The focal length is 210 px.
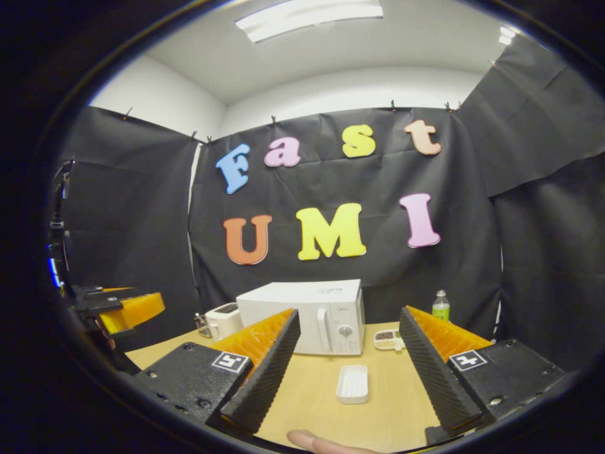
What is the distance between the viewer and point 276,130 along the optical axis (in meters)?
1.214

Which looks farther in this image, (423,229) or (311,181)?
(311,181)

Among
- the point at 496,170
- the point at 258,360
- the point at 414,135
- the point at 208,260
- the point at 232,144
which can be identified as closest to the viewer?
the point at 258,360

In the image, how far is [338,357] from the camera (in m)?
0.524

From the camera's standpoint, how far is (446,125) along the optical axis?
875mm

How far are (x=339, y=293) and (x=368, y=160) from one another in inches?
32.21

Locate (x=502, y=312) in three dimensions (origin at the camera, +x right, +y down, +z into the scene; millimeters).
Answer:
(1002, 519, 554)

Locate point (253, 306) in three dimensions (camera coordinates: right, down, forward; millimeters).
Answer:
(-172, 290, 610)

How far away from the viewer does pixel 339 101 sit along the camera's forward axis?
4.824 ft

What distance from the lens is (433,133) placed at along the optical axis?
90.6cm

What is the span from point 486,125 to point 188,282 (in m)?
1.992

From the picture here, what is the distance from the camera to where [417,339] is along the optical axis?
88mm

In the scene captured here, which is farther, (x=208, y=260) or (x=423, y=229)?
(x=208, y=260)

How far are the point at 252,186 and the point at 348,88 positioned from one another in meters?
1.477

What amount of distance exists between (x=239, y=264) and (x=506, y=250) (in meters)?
1.441

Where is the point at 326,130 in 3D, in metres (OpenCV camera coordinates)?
(0.120, -0.681, 1.127)

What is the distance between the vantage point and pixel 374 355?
0.499 metres

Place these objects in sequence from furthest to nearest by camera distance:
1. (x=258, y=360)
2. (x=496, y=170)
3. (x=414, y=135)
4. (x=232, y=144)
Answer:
(x=232, y=144) > (x=414, y=135) > (x=496, y=170) > (x=258, y=360)

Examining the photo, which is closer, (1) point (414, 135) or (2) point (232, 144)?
(1) point (414, 135)

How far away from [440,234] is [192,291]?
4.792 ft

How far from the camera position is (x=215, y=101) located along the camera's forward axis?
1.856m

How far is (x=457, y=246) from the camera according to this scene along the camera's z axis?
778mm

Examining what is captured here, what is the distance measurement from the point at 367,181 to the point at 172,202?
116.6 cm
